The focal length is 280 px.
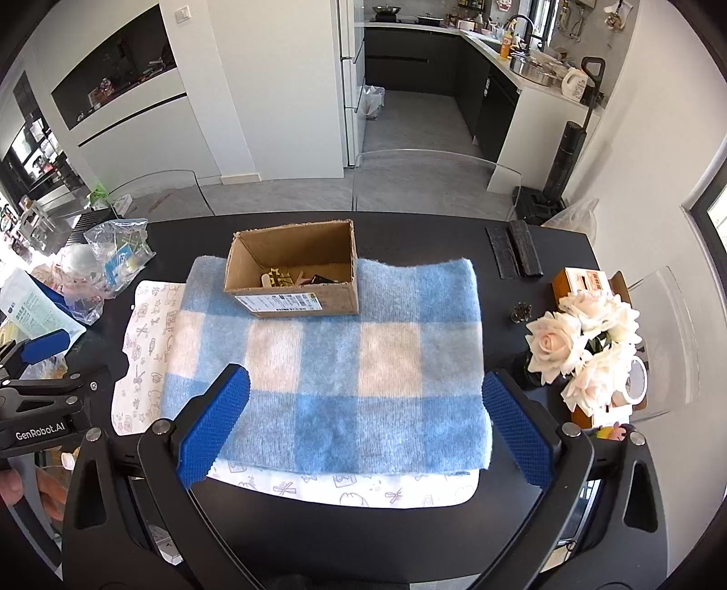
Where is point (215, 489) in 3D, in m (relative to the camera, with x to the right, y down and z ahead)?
(-0.272, 0.366, 0.357)

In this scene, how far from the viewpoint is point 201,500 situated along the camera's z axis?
343 mm

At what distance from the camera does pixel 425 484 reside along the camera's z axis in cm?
37.1

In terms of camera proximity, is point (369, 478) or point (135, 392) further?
point (135, 392)

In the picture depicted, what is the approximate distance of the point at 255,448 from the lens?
1.218 ft

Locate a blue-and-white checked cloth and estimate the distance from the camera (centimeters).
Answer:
(327, 368), 44.7 centimeters

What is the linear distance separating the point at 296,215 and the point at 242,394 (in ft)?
1.915

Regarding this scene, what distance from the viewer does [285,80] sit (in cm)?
111.5

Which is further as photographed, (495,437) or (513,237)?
(513,237)

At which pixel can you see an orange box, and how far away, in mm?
[586, 281], 467 mm

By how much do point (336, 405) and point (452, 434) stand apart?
19.3cm

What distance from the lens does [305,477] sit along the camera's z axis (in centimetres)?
38.0

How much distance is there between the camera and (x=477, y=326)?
1.521 feet

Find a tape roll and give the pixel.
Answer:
(633, 383)

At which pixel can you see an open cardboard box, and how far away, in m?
(295, 300), 0.415 m

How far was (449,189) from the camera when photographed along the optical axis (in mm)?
654

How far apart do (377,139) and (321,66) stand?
964 millimetres

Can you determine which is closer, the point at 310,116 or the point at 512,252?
the point at 512,252

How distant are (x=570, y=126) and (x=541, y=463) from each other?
63.16 inches

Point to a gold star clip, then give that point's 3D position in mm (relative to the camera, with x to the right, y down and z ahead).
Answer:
(279, 277), at (-162, -22, 516)

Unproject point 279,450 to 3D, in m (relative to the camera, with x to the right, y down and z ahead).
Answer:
(-0.136, 0.255, 0.375)

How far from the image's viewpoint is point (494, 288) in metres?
0.541
